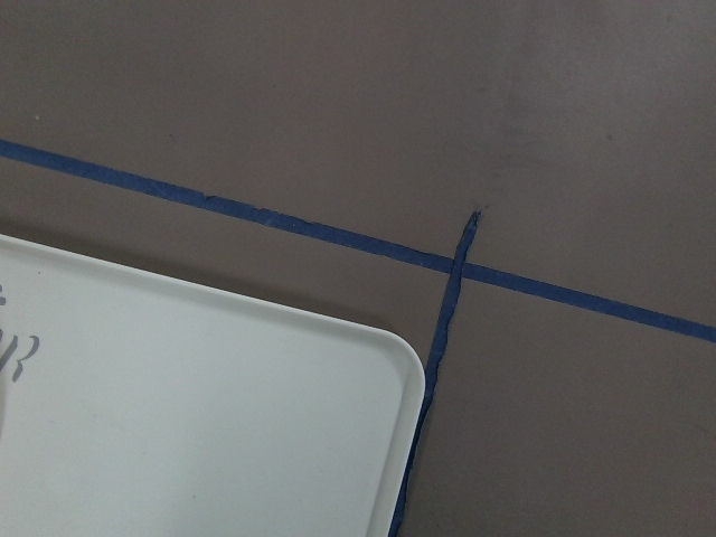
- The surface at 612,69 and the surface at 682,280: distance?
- ~15.0 centimeters.
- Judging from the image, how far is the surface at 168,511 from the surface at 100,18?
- ~30.5 centimeters.
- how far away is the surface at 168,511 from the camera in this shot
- ~31.6 centimeters.
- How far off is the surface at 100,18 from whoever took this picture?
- ~31.9 centimeters.
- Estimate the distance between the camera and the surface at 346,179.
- ~33.1 centimeters.
